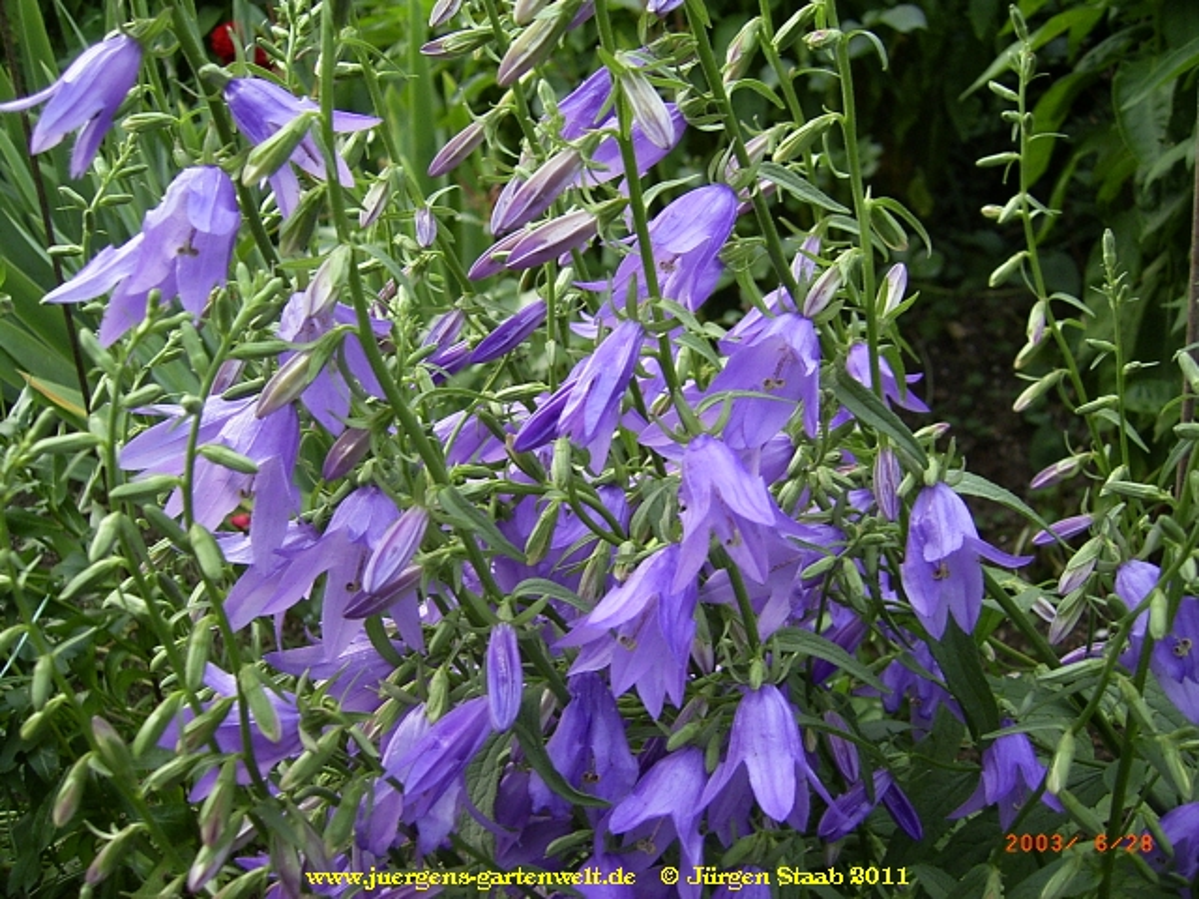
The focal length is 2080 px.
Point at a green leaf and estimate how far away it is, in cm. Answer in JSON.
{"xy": [965, 678], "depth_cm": 48.7}
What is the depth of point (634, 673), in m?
0.451
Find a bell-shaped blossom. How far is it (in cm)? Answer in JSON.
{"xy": [163, 253], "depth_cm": 42.5}
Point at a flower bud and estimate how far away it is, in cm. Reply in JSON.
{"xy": [504, 677], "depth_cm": 43.3}
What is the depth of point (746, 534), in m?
0.434
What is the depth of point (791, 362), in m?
0.469
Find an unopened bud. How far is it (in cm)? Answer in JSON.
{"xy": [276, 148], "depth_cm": 40.2}
